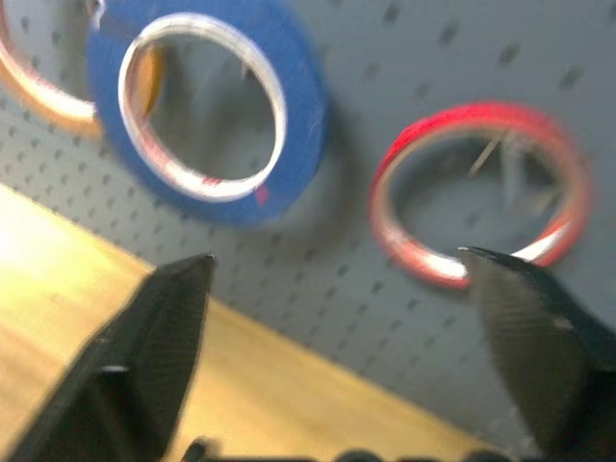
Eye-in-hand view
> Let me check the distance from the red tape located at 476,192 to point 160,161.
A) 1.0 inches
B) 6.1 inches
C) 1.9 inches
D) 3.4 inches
B
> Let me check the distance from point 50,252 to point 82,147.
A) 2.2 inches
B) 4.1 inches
B
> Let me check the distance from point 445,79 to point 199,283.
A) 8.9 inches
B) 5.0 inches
B
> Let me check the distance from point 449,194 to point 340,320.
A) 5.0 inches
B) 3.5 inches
A
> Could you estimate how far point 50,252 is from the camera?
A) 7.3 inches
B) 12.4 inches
B
